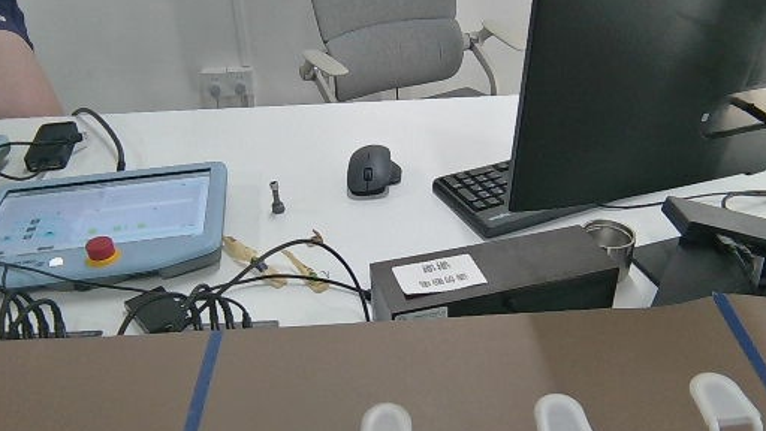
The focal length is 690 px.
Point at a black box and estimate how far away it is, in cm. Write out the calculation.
Location: (554, 268)
Opposite edges: (372, 280), (617, 265)
Size in the image = √((617 - 372)² + (280 - 265)²) = 245 px
True size ≈ 23.4 cm
Distance = focal length × true size / size in the image = 690 × 23.4 / 245 = 65.9 cm
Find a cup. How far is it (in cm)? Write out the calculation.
Location: (614, 237)
Opposite edges: (602, 220), (630, 263)
Size in the image = √((630 - 602)² + (263 - 220)²) = 51 px
True size ≈ 5.5 cm
Distance = focal length × true size / size in the image = 690 × 5.5 / 51 = 74.4 cm
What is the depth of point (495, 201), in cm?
86.1
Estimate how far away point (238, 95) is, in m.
2.421
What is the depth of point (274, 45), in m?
2.368
